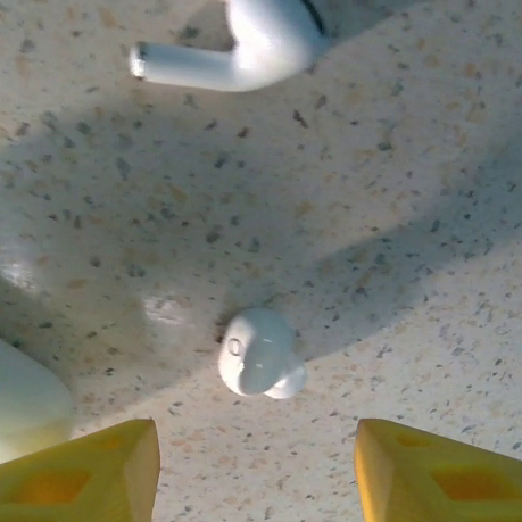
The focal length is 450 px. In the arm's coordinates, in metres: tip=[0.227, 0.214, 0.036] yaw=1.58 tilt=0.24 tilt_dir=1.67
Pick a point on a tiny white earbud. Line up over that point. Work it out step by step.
Tiny white earbud: pixel (259, 354)
Where the gripper would land: (243, 400)
Offset right in the image ≈ 0.004 m
Offset up in the image ≈ 0.012 m
Image right, in the arm's axes = (cos(yaw), sin(yaw)) = (cos(1.58), sin(1.58)) = (-0.009, 1.000)
Image up, in the arm's axes = (-sin(yaw), cos(yaw)) = (-1.000, -0.009)
Move = offset right × image right + offset up × image up = 0.004 × (-0.009, 1.000) + 0.012 × (-1.000, -0.009) = (-0.012, 0.004) m
Target = tip + move = (0.227, 0.214) + (-0.012, 0.004) = (0.215, 0.218) m
Distance to move = √((-0.012)² + 0.004²) = 0.013 m
Lined up already (within 0.02 m)? 0.013 < 0.02, so yes
